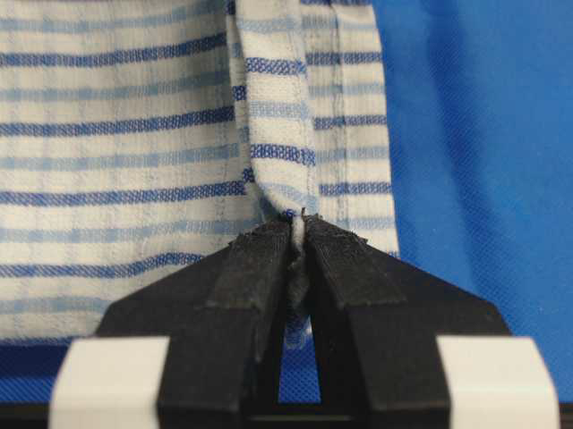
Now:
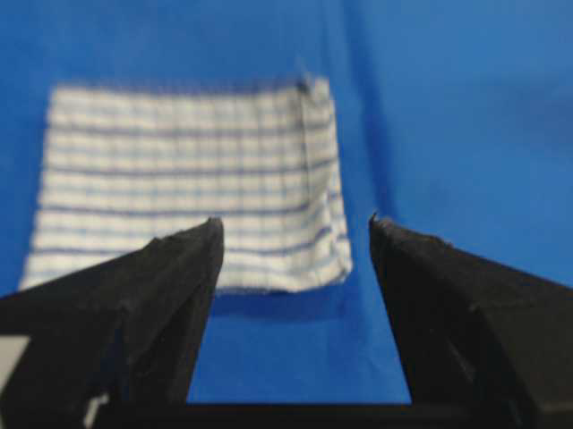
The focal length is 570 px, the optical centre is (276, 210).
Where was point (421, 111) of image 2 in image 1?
[531, 33]
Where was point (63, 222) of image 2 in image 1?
out of view
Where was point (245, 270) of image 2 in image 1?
hidden
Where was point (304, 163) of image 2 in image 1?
[337, 120]
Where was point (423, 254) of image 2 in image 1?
on the gripper
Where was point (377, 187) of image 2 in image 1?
[459, 164]
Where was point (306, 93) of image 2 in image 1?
out of view
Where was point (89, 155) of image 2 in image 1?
out of view
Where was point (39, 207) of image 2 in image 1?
out of view
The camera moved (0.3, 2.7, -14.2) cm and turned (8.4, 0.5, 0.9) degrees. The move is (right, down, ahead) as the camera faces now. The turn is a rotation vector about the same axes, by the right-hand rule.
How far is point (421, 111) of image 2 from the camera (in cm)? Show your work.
Same point in image 1: (531, 33)
Lens distortion: small
Without the rotation = (531, 33) rotated by (-8.4, -0.5, -0.9) degrees = (514, 118)
Shift in x = 514 - 421 = 93 px
Pixels from centre = 514 - 276 = 238 px
Depth = (focal length * move right - pixels from centre * move ahead) / shift = (570 * 0.3 - 238 * (-14.2)) / 93 = (171 - (-3379.6)) / 93 = 3550.6 / 93 = 38.2 cm
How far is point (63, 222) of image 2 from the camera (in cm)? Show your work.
Same point in image 1: out of view, so can't triangulate
Depth by eye ≈ 34.3 cm
